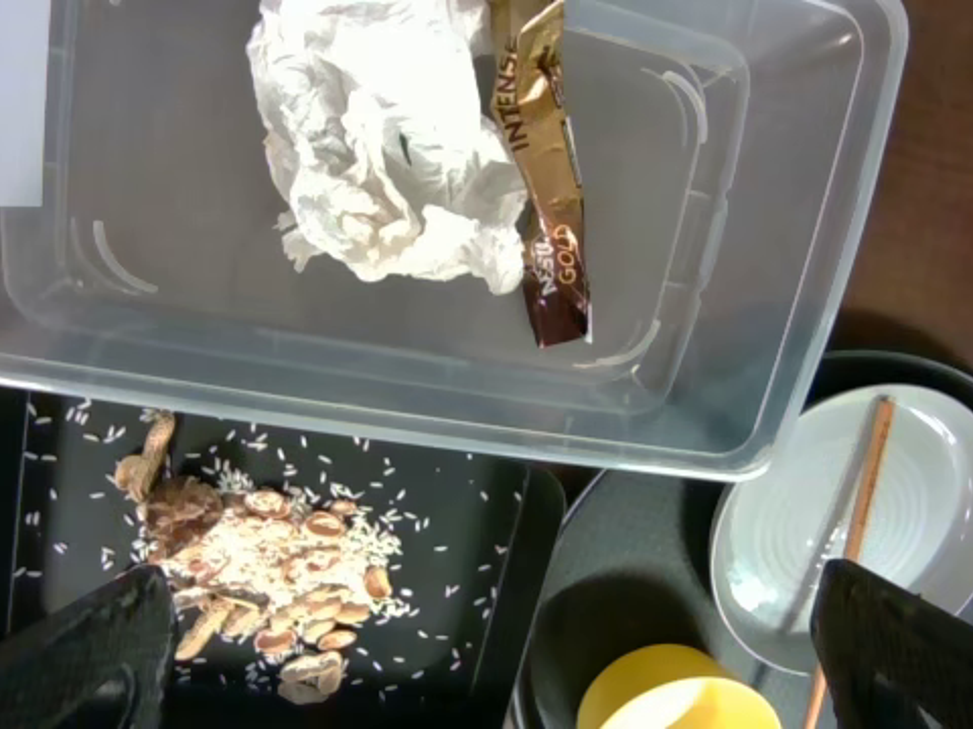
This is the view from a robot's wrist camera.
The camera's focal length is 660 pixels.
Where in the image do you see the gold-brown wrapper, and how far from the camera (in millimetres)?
(534, 183), 287 mm

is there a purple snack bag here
no

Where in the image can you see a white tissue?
(388, 140)

